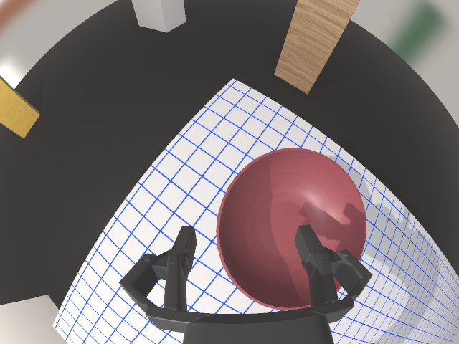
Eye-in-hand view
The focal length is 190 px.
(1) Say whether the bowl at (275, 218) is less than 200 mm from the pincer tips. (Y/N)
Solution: Y.
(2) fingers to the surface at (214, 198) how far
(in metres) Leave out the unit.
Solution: 0.132
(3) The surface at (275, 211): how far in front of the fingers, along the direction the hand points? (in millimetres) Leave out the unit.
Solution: 106
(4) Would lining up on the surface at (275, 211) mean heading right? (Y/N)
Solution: Y.
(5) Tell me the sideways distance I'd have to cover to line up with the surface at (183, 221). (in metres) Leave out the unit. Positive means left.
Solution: +0.073
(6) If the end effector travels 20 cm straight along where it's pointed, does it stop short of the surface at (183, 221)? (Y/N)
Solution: N.
